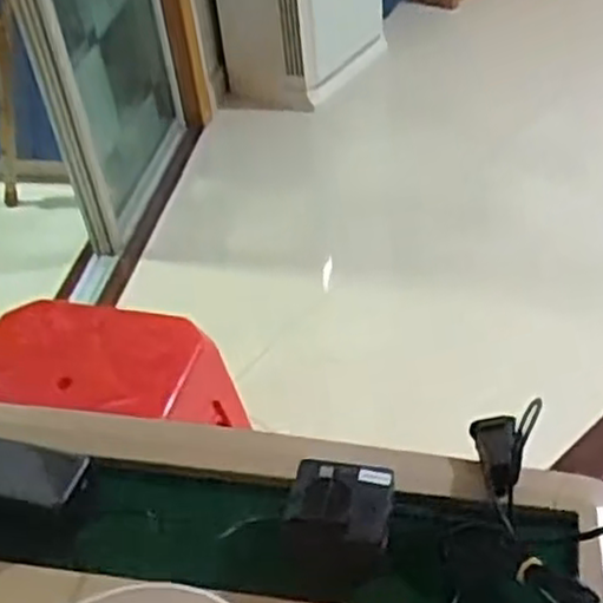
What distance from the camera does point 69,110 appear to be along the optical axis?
7.318ft

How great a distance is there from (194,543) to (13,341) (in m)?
0.59

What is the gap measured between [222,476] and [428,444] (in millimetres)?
2102

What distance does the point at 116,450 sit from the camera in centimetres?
77.3

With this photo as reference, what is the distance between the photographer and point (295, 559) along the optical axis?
25.32 inches

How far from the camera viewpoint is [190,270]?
2.29 m

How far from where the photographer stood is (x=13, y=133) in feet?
8.71

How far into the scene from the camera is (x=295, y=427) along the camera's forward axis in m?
2.50

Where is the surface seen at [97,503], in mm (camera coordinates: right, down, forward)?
(-169, 167, 717)

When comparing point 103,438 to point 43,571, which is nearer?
point 43,571

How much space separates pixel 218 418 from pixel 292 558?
1.730 feet

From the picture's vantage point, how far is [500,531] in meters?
0.64

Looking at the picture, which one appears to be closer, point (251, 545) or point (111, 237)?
point (251, 545)

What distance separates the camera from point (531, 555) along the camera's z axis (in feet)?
2.02

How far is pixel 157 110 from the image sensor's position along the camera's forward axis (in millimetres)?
2619

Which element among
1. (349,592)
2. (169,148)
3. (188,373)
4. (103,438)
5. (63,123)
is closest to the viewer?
(349,592)

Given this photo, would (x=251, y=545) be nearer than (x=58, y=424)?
Yes

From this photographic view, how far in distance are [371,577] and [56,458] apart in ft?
0.92

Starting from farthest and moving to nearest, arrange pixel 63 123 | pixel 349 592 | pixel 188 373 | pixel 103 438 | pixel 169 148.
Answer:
pixel 169 148 > pixel 63 123 > pixel 188 373 > pixel 103 438 > pixel 349 592

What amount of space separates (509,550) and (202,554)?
23.8 centimetres

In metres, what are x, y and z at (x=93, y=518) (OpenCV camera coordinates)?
(-0.171, 0.179, 0.712)

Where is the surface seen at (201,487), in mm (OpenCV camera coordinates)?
(-84, 158, 727)

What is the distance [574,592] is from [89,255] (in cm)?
199.1
